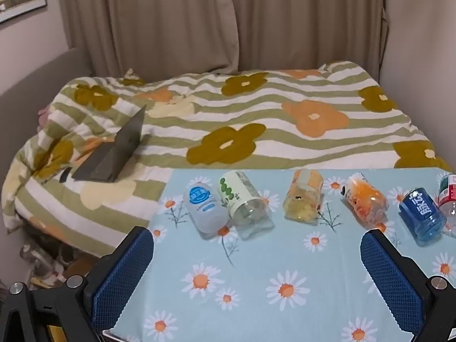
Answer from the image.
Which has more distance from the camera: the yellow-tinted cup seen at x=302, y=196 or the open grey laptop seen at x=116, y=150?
the open grey laptop
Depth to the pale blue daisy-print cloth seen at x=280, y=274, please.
34.8 centimeters
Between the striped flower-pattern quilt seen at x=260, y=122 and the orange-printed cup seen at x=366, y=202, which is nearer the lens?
the orange-printed cup
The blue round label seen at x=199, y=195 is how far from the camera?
40.3 centimeters
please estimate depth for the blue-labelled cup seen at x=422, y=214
34.8 centimeters
